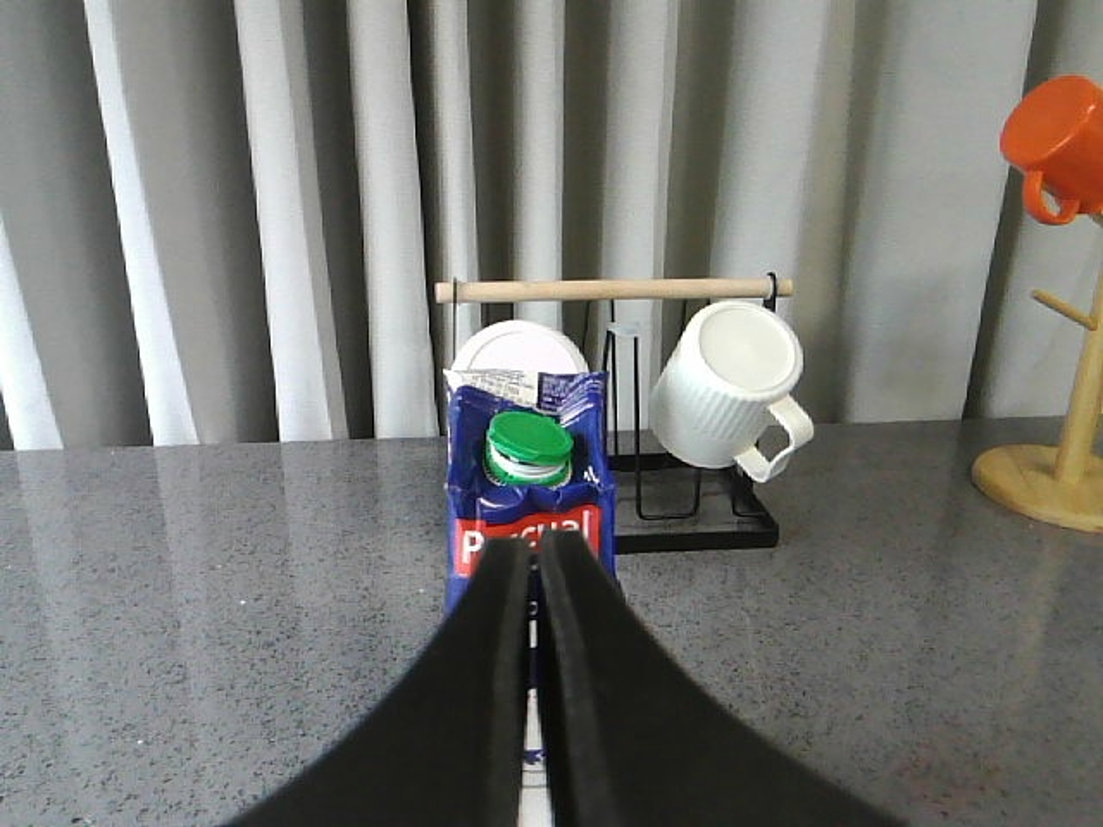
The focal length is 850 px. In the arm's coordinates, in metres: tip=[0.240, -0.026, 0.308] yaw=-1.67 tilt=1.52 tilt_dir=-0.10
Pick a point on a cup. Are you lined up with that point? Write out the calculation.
Cup: at (726, 383)
Going straight down, the gripper lands: below the picture
Offset right in the picture ≈ 0.115 m
Offset up in the picture ≈ 0.379 m
Picture right, in the arm's axes = (cos(yaw), sin(yaw)) = (cos(-1.67), sin(-1.67)) = (-0.099, -0.995)
Picture up, in the arm's axes = (-sin(yaw), cos(yaw)) = (0.995, -0.099)
Move = offset right * picture right + offset up * picture up = 0.115 * (-0.099, -0.995) + 0.379 * (0.995, -0.099) = (0.366, -0.152) m
Target = tip + move = (0.240, -0.026) + (0.366, -0.152) = (0.606, -0.178) m
Length of the move = sqrt(0.366^2 + (-0.152)^2) = 0.396 m
Lined up (within 0.02 m)? 0.396 >= 0.02, so no
